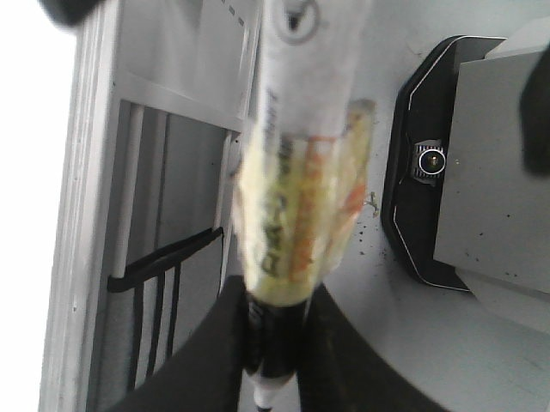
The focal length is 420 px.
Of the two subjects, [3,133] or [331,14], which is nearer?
[331,14]

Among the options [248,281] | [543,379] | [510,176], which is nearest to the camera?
[248,281]

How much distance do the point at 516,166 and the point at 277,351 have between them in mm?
596

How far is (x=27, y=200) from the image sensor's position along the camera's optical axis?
20.5 cm

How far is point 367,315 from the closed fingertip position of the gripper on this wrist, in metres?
0.965

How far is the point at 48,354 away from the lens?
0.729 feet

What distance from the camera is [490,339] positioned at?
3.140ft

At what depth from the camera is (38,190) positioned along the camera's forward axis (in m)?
0.208

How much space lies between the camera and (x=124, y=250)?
35.2 cm

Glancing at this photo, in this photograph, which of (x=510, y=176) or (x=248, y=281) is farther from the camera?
(x=510, y=176)

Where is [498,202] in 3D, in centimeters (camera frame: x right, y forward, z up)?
(32.0, 61.4, -1.9)

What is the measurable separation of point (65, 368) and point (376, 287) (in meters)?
0.866

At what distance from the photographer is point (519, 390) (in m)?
0.951

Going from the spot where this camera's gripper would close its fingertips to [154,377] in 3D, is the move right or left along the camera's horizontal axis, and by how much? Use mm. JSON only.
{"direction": "left", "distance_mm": 19}

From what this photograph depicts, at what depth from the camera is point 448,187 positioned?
2.530 feet

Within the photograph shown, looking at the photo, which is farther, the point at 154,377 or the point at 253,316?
the point at 253,316

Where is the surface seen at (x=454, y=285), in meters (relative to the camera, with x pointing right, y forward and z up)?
(0.352, 0.843, -0.191)

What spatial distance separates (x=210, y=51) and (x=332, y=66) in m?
0.449

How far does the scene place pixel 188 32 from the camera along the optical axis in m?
0.416

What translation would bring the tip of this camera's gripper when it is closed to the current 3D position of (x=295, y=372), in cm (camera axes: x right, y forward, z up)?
(0.6, -0.5, -1.5)

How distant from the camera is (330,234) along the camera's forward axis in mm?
83

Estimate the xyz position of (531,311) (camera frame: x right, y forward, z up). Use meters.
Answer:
(0.379, 0.633, -0.181)

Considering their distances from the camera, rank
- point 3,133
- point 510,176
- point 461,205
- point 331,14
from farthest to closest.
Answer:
point 461,205
point 510,176
point 3,133
point 331,14

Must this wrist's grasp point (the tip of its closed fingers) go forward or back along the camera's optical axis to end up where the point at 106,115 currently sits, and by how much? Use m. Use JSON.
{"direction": "forward", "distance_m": 0.102}

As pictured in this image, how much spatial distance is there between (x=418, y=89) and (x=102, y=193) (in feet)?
2.506

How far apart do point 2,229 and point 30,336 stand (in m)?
0.058

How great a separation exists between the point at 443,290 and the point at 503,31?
589 mm
